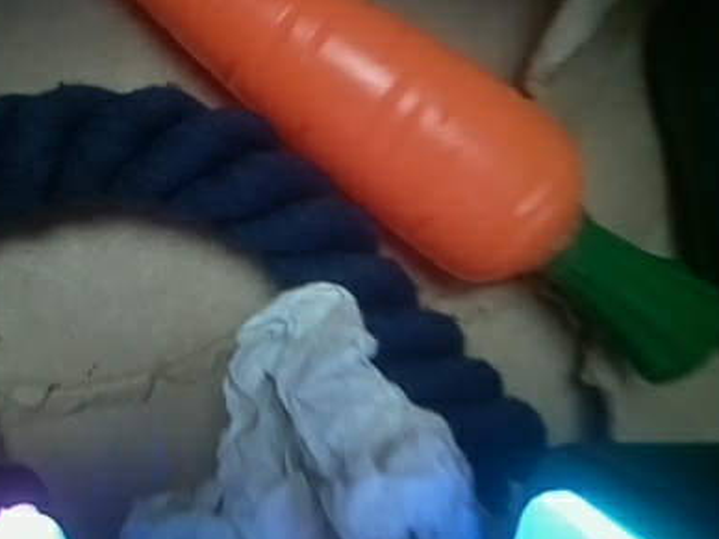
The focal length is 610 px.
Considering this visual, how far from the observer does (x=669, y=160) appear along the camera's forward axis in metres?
0.127

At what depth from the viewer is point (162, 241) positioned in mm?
102

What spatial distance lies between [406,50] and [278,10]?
0.020 m

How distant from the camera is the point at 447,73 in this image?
93 millimetres

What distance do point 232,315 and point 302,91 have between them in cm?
3.9

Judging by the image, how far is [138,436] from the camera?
97mm

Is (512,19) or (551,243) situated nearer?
(551,243)

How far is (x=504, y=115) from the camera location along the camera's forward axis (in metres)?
0.094

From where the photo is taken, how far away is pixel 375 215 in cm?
9.9

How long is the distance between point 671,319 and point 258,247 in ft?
0.219

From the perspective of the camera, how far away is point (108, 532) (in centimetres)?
9.3

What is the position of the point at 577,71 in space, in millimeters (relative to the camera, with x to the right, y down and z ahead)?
(40, -36, 116)

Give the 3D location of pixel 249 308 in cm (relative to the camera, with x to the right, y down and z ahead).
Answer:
(-1.9, 0.7, 10.4)

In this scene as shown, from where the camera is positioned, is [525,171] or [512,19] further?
[512,19]

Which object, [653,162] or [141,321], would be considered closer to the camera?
[141,321]

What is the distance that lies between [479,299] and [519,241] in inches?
0.96

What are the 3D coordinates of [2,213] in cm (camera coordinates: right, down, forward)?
(-5.3, -0.9, 8.6)

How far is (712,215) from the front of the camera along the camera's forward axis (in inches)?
4.72

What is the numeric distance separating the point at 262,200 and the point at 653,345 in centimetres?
6.7

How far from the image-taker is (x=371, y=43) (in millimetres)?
91

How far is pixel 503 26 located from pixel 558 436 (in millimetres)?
77
